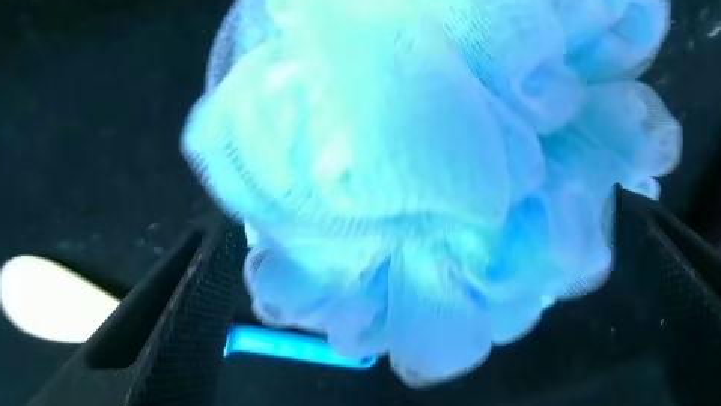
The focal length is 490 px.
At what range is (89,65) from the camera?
0.190m

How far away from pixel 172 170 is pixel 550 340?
19.9 cm

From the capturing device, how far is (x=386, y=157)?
0.087 m

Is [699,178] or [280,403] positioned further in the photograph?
[280,403]

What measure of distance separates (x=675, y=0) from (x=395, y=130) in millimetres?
167

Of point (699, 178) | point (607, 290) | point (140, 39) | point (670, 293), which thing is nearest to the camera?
point (670, 293)

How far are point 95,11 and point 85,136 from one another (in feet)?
0.157

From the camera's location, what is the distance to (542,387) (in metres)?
0.254

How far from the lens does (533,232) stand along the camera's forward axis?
0.110 metres

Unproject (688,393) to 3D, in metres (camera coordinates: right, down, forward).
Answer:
(0.062, 0.036, 0.086)

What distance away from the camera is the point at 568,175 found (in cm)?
11.0

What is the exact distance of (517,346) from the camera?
0.243m

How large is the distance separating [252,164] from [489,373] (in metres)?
0.201

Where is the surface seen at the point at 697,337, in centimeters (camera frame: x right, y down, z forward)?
(6.1, 2.4, 8.3)

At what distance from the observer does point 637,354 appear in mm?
249

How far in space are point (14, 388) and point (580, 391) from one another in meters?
0.295

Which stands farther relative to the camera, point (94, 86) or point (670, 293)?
point (94, 86)

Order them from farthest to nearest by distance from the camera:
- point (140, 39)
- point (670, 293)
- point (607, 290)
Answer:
1. point (607, 290)
2. point (140, 39)
3. point (670, 293)

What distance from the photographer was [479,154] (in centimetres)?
8.9

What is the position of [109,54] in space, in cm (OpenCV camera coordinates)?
(-9.4, -5.5, 18.9)

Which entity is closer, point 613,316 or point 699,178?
point 699,178

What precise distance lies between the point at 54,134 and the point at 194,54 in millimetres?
66

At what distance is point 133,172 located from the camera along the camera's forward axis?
0.676ft
